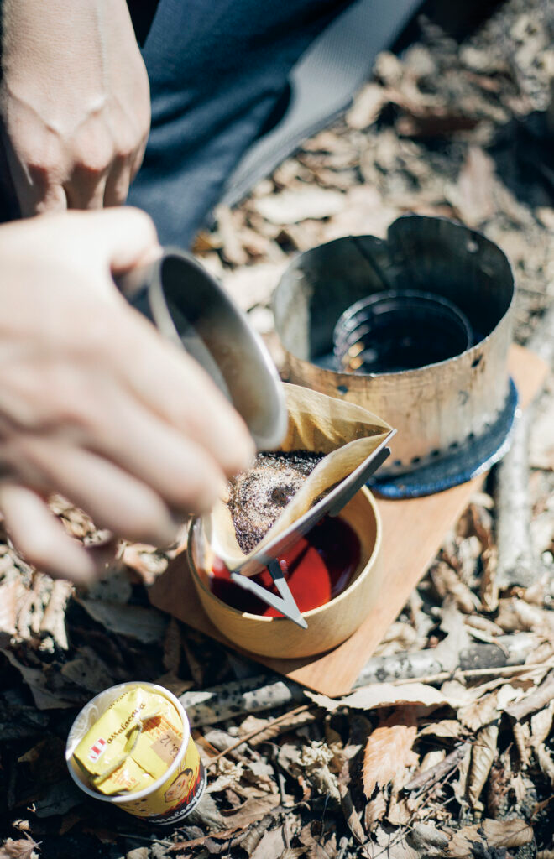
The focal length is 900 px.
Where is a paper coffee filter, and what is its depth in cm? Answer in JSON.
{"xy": [316, 437], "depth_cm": 48.8}
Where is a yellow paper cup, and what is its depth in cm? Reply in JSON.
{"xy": [161, 790], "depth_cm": 41.8}
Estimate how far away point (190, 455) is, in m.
0.323
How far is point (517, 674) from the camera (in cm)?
50.4
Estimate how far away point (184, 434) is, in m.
0.325
